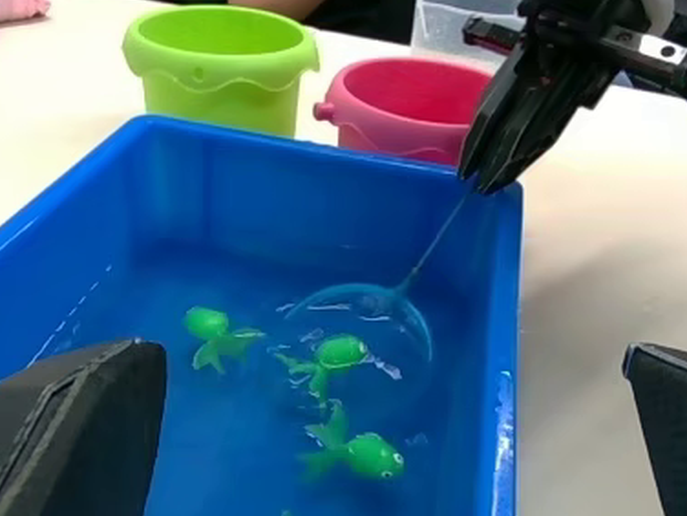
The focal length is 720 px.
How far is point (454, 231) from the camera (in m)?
0.325
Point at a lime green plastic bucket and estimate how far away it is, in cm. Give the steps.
Pixel: (218, 64)
Endpoints: (122, 47), (299, 78)
Span in the image = sqrt((299 - 122)^2 + (78 - 47)^2) = 180 px
Physical span ≈ 10.0 cm
Distance = focal length * physical span / span in the image = 720 * 10.0 / 180 = 40.0 cm
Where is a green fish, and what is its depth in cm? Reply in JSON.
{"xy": [205, 324], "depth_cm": 31.1}
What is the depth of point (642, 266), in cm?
43.4
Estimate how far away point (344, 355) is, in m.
0.299
